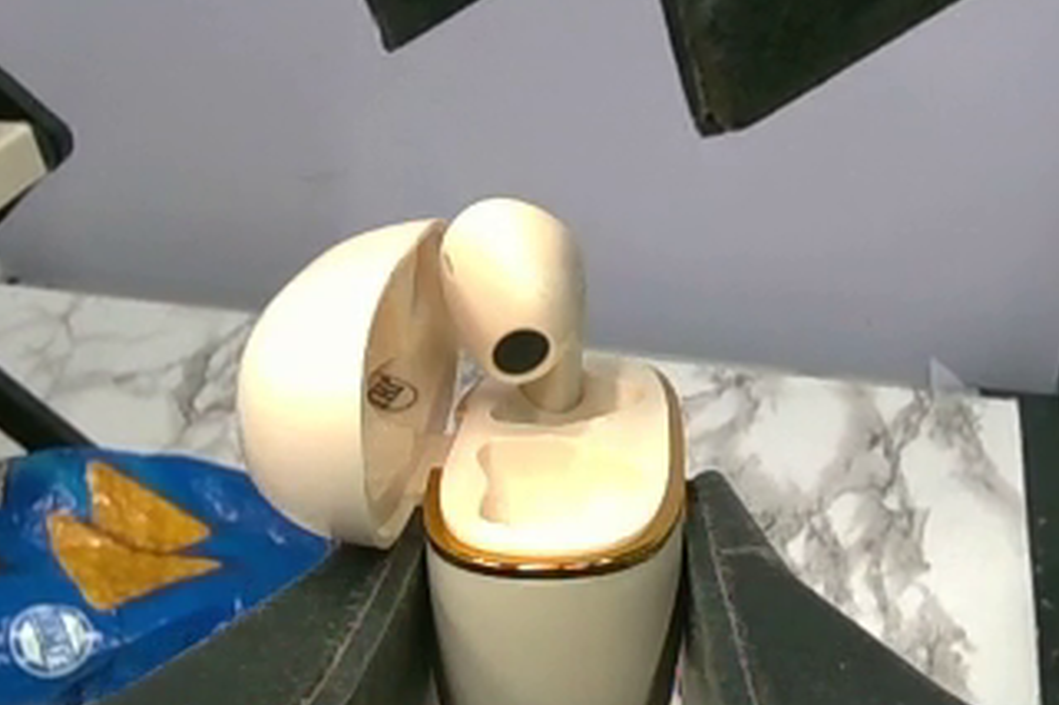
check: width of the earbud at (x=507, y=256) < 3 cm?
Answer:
Yep
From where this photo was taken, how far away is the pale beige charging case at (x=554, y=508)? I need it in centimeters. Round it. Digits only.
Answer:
11
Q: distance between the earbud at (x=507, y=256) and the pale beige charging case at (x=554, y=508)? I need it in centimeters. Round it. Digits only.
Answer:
3
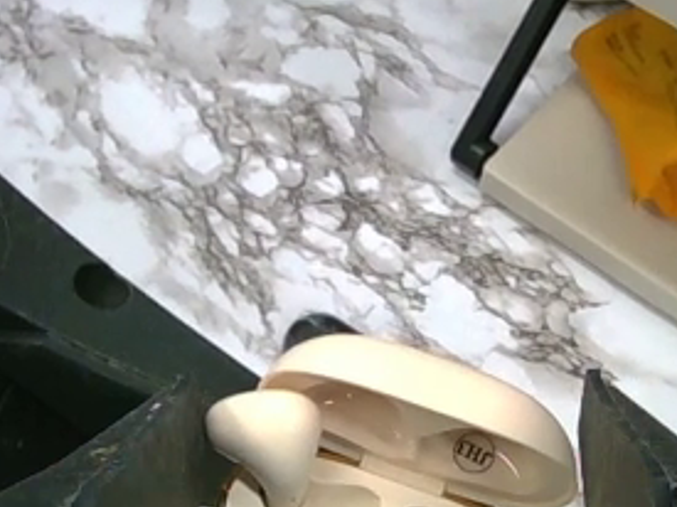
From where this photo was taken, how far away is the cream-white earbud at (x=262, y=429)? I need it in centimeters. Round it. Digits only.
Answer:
15
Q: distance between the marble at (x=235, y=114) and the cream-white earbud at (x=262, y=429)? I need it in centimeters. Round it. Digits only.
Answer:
52
